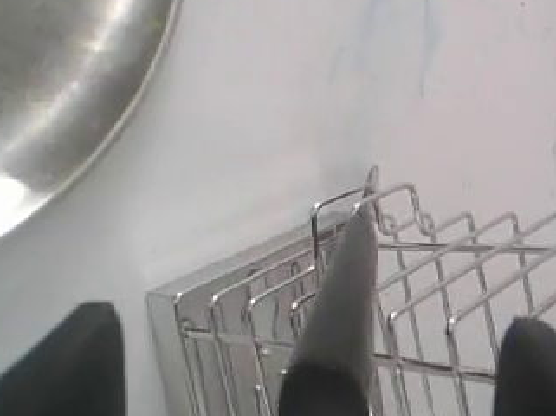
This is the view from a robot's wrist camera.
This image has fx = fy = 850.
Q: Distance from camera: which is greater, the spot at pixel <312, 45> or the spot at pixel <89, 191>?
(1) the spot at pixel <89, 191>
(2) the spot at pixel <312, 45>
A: 2
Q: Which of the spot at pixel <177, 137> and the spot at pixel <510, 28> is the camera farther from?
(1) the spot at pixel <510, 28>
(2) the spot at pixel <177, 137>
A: 1
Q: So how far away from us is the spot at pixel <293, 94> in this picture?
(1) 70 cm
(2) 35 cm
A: 2
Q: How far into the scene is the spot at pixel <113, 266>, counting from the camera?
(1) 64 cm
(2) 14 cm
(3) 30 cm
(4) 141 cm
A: 3
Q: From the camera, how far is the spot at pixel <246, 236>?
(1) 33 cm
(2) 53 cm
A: 1
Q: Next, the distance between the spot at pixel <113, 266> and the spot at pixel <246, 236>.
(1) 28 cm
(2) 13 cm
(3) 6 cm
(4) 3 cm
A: 3
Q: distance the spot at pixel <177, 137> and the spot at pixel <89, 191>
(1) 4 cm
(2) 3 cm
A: 1
